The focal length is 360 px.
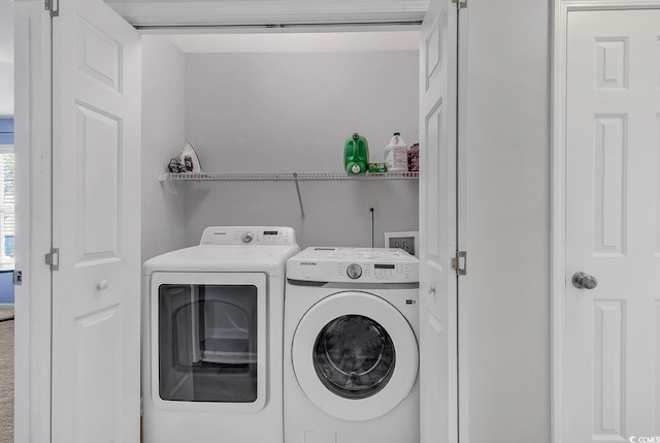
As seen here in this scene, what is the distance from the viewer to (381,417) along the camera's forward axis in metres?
1.68

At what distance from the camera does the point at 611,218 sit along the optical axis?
145cm

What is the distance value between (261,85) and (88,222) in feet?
5.61

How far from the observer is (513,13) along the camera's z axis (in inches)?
57.4

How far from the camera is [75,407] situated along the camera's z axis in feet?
4.14

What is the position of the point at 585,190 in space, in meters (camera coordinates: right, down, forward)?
(1.03, -0.12, 1.45)

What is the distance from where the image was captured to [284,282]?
1.75 m

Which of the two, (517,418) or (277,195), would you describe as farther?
(277,195)

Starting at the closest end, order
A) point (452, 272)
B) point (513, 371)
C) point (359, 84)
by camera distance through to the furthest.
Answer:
point (452, 272) < point (513, 371) < point (359, 84)

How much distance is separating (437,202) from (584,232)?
0.66 metres

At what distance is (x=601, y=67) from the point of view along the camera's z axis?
4.76ft

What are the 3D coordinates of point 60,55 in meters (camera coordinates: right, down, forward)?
(-0.87, -0.54, 1.17)

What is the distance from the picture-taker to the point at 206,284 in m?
1.69

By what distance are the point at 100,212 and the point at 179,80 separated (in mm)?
1545

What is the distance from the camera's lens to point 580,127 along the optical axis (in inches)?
57.0

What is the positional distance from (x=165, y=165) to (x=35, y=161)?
4.02 feet

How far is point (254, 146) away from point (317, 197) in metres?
0.60

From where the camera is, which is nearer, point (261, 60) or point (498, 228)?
point (498, 228)

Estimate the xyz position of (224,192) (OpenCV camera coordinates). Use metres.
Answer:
(-0.78, -0.21, 2.64)

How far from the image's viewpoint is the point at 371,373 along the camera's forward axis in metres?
1.71

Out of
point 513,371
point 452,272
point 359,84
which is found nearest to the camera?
point 452,272

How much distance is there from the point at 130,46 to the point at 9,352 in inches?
113

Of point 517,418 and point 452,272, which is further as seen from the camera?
point 517,418
